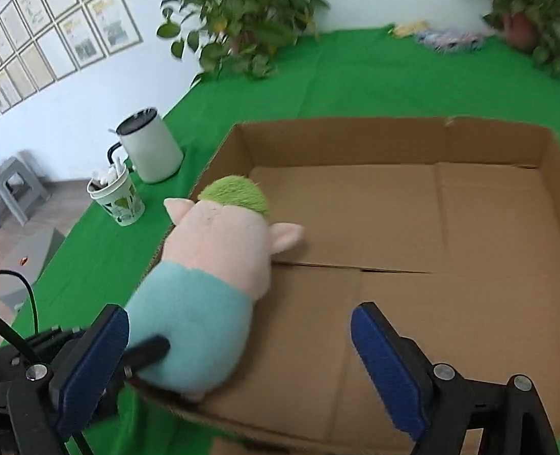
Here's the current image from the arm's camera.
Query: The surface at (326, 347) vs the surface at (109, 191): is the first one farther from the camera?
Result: no
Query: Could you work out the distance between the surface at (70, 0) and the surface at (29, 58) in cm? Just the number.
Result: 59.8
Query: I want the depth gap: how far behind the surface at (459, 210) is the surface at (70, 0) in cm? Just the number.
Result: 60.2
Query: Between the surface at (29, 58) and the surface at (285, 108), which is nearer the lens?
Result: surface at (285, 108)
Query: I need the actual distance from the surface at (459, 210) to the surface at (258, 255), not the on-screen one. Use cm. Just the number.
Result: 25.1
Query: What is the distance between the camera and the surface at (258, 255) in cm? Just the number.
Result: 26.4
